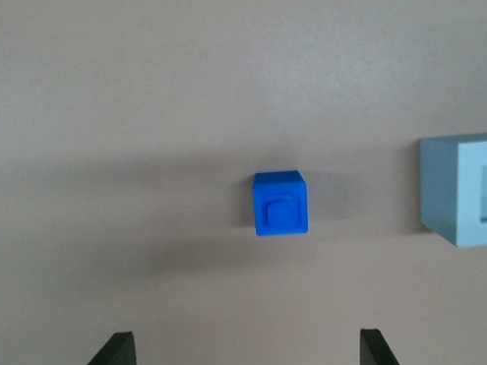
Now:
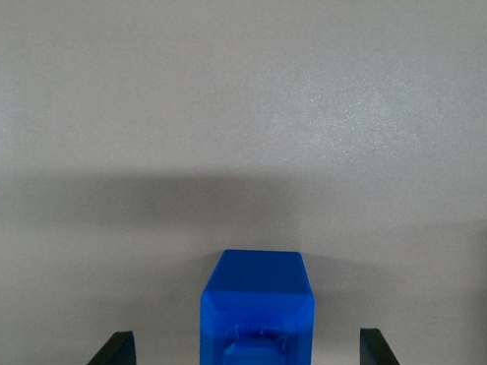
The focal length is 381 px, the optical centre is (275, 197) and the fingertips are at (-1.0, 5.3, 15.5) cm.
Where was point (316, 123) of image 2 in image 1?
[300, 96]
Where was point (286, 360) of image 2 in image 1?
[295, 213]
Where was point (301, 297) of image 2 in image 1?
[300, 182]
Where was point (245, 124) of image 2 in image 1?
[260, 100]
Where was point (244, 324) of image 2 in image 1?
[275, 197]
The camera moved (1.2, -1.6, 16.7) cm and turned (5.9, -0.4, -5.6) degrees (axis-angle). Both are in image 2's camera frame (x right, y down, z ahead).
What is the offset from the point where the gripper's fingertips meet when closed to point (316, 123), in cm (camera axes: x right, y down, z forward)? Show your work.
Match in image 1: (300, 96)
Lens distortion: small
With the camera's turn undone = (300, 96) rotated by (-5.9, 0.4, 5.6) degrees = (310, 140)
Parallax in y = 140 - 123 = 17 px
Pixels from centre = 140 - 197 = -57 px
Depth = (focal length * move down - pixels from centre * move ahead) / parallax = (381 * (-1.6) - (-57) * 16.7) / 17 = (-609.6 - (-951.9)) / 17 = 342.3 / 17 = 20.1 cm
Right of the camera = (x - centre x) * depth / focal length = (316 - 275) * 20.1 / 381 = 2.2 cm
Down from the camera = (y - centre y) * depth / focal length = (123 - 197) * 20.1 / 381 = -3.9 cm
From the fingertips = (right, down, depth) - fingertips = (2.2, -3.9, 20.1) - (-1.0, 5.3, 15.5) = (3.2, -9.2, 4.6) cm
Would closing now pinch that exact spot? no
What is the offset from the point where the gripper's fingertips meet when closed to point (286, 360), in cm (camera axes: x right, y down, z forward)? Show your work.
Match in image 1: (295, 213)
Lens distortion: small
With the camera's turn undone = (295, 213) rotated by (-5.9, 0.4, 5.6) degrees = (294, 255)
Parallax in y = 255 - 360 = -105 px
Pixels from centre = 255 - 197 = 58 px
Depth = (focal length * move down - pixels from centre * move ahead) / parallax = (381 * (-1.6) - 58 * 16.7) / (-105) = (-609.6 - 968.6) / (-105) = -1578.2 / (-105) = 15.0 cm
Right of the camera = (x - centre x) * depth / focal length = (286 - 275) * 15.0 / 381 = 0.4 cm
Down from the camera = (y - centre y) * depth / focal length = (360 - 197) * 15.0 / 381 = 6.4 cm
From the fingertips = (right, down, depth) - fingertips = (0.4, 6.4, 15.0) - (-1.0, 5.3, 15.5) = (1.4, 1.1, -0.5) cm
Would closing now pinch that exact spot? maybe
